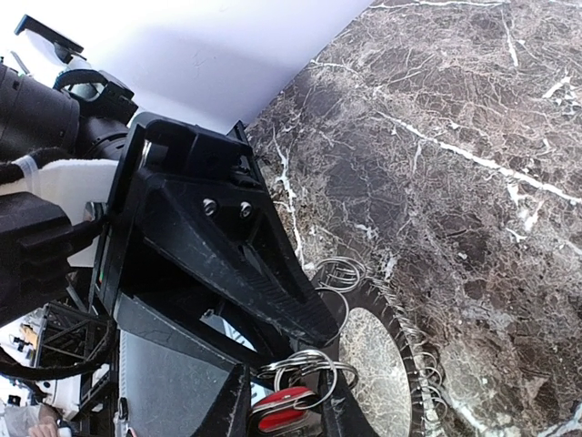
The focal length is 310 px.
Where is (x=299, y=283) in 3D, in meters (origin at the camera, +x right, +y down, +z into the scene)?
(0.006, 0.024, 0.115)

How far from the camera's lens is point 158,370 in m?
0.439

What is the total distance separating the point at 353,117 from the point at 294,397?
0.362m

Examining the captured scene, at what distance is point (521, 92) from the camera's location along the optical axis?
21.7 centimetres

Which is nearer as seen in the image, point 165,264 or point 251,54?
point 165,264

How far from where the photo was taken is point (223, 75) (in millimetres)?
559

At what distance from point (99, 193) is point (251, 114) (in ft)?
1.818

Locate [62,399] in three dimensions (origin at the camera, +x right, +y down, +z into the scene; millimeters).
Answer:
(-601, 490, 605)

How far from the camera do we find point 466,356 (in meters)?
0.177

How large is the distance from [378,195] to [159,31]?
1.604 ft

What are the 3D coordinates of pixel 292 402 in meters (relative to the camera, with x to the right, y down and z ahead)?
(0.003, 0.046, 0.070)

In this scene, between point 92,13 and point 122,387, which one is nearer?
point 92,13

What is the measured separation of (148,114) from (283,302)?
0.088 metres

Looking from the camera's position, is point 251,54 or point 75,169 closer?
point 75,169

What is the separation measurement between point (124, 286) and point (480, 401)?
0.222 meters

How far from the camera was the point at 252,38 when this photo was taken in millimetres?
525

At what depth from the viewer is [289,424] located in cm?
6.5

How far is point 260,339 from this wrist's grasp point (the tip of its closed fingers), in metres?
0.032

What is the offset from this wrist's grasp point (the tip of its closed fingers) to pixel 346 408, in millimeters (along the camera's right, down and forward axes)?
(15, -6, -28)

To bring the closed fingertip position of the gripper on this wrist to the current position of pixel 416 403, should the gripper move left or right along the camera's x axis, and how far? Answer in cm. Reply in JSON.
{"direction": "right", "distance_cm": 9.7}

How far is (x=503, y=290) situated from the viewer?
0.583 ft

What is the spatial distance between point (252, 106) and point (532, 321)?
597mm

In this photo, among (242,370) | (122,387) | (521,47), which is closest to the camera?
(242,370)

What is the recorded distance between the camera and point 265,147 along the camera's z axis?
0.500m

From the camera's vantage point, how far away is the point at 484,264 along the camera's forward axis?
0.197 metres

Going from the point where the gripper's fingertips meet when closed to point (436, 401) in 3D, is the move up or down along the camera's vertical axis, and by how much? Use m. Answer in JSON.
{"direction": "down", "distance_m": 0.077}

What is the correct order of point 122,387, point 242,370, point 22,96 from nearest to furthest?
1. point 242,370
2. point 22,96
3. point 122,387
